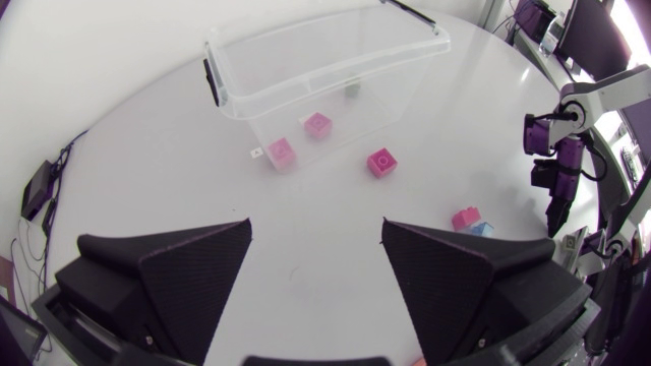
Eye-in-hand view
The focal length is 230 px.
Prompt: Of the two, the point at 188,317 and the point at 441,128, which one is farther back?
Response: The point at 441,128

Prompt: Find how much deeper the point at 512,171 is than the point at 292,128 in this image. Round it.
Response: 3 inches

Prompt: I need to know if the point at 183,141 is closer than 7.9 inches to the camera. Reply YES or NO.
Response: NO

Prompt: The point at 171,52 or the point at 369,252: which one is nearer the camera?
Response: The point at 369,252

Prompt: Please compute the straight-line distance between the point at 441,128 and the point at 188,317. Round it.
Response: 17 inches

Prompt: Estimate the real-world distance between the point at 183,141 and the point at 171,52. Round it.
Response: 12 inches

